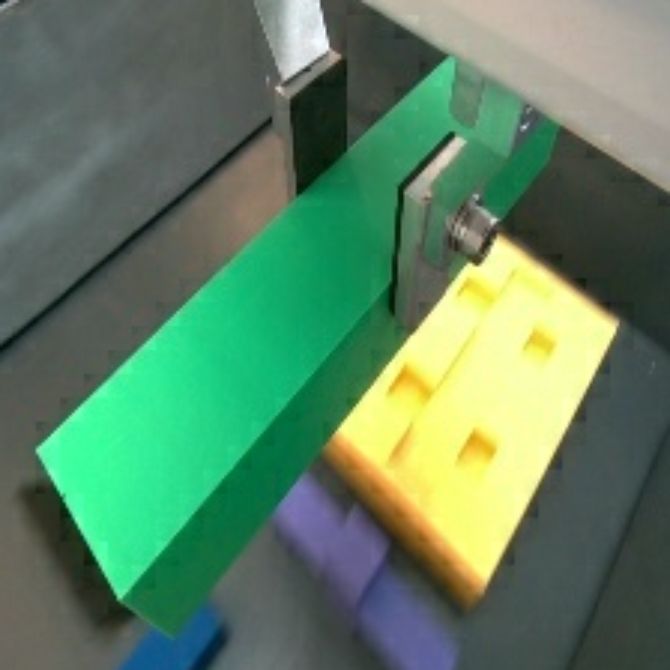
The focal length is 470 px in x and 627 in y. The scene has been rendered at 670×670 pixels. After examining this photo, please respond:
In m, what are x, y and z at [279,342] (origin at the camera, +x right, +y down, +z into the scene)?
(-0.016, 0.002, 0.138)

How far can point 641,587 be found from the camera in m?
0.35

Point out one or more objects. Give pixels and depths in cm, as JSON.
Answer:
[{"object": "orange-yellow board", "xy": [518, 387], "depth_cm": 39.5}]

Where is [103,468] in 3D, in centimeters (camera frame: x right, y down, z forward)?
(-6.0, 2.6, 12.0)

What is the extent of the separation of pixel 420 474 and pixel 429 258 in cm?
26.8

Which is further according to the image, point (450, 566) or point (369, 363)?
point (450, 566)

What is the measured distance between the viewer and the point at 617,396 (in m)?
0.45

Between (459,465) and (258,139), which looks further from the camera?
(258,139)

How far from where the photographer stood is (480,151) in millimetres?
127

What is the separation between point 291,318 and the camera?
0.14m

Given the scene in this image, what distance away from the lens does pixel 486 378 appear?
41.0 centimetres

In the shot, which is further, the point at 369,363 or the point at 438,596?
the point at 438,596

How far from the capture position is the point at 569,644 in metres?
0.36

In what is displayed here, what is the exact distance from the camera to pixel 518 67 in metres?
0.06

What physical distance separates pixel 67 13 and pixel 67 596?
0.45 meters

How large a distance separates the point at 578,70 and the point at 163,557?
0.365 feet

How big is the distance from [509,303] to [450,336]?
7.3 cm

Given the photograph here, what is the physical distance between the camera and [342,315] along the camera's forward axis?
5.61 inches
